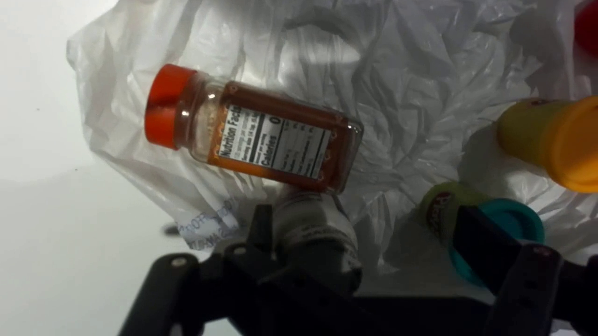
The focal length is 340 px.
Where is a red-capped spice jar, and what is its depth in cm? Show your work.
Location: (275, 136)
Endpoints: (146, 103), (354, 157)
Span in the image = sqrt((354 - 146)^2 + (157 - 103)^2) = 215 px
Physical span: about 10.7 cm
Distance from the camera = focal length * physical span / span in the image = 340 * 10.7 / 215 = 16.9 cm
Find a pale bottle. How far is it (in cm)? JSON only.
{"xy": [313, 224], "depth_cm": 15.8}
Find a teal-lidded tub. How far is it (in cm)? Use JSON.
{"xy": [514, 219], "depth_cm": 18.7}
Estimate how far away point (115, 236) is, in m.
0.229
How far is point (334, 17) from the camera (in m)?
0.190
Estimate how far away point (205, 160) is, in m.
0.175
